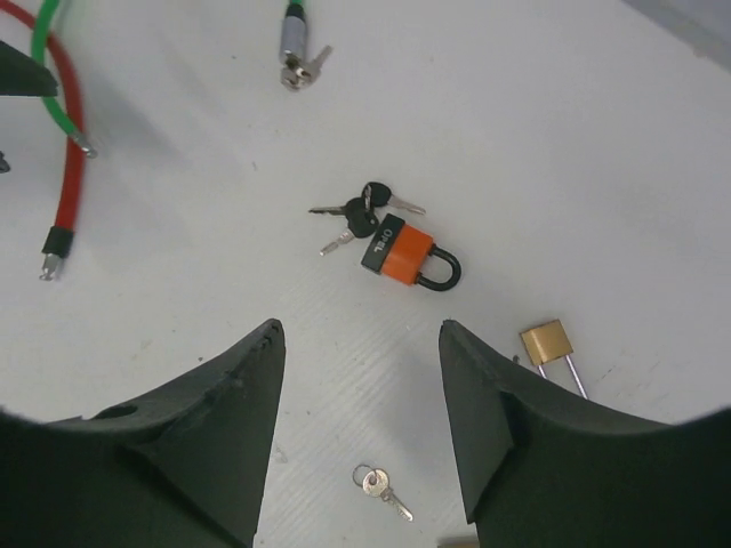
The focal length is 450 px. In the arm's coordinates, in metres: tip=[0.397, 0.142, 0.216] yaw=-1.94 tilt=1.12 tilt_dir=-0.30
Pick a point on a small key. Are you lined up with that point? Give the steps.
Small key: pixel (380, 484)
Where the gripper would land if lowered vertically: (402, 359)
Offset right in the image ≈ -0.018 m
Offset up in the image ≈ -0.089 m
Image right, in the arm's axes = (cos(yaw), sin(yaw)) = (cos(-1.94), sin(-1.94)) = (-0.361, -0.933)
Image up, in the arm's axes = (-sin(yaw), cos(yaw)) = (0.933, -0.361)
Move = offset right × image right + offset up × image up = -0.018 × (-0.361, -0.933) + (-0.089) × (0.933, -0.361) = (-0.077, 0.049) m
Goal = tip + move = (0.397, 0.142) + (-0.077, 0.049) = (0.320, 0.191) m
Length of the move = √((-0.077)² + 0.049²) = 0.091 m
Lined up (within 0.02 m)? 0.091 ≥ 0.02, so no
